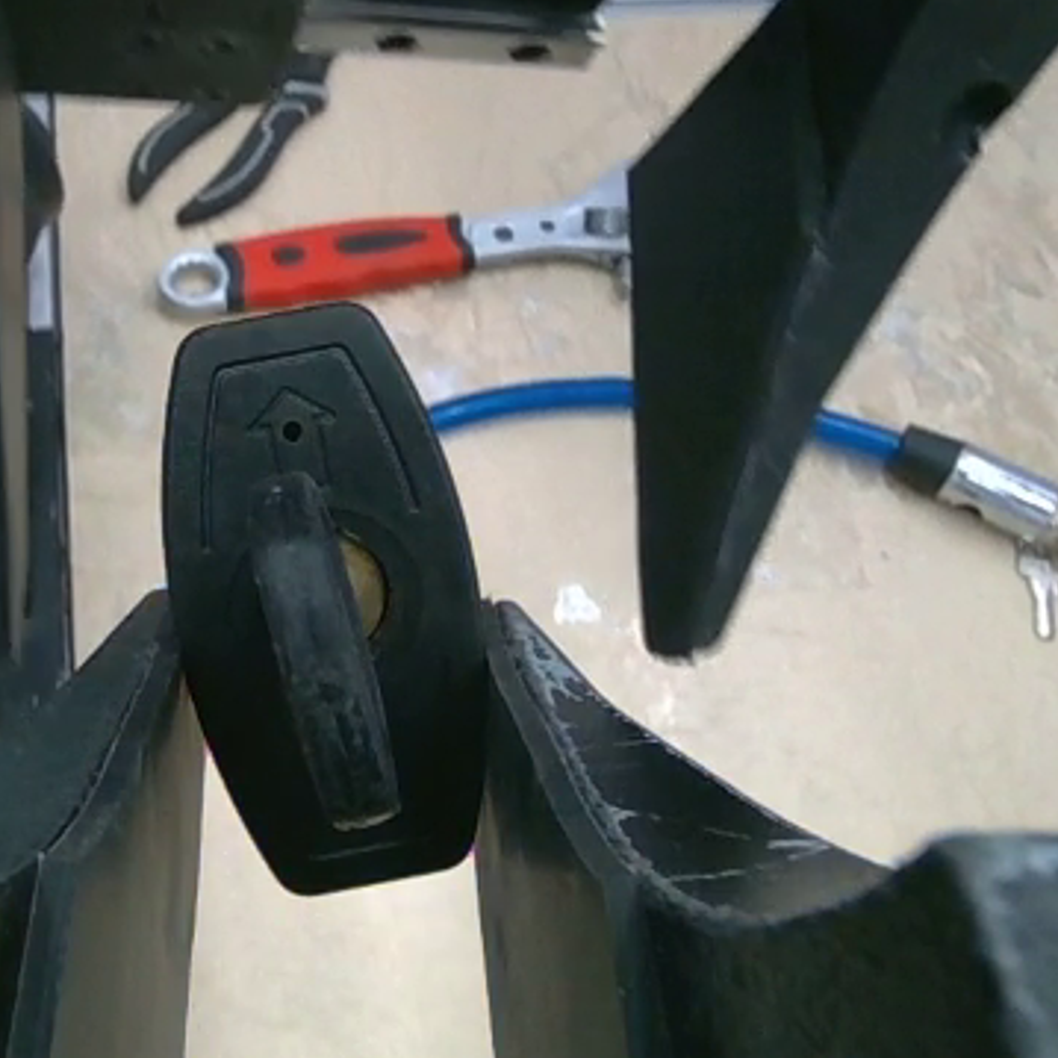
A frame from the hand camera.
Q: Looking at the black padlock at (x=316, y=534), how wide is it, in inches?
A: Just about 1.1 in.
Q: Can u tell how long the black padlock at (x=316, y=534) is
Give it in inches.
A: My estimate is 2.2 in.
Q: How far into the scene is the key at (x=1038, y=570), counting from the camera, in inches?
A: Close to 19.3 in.
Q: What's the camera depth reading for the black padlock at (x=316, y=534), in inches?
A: It's 4.5 in away.
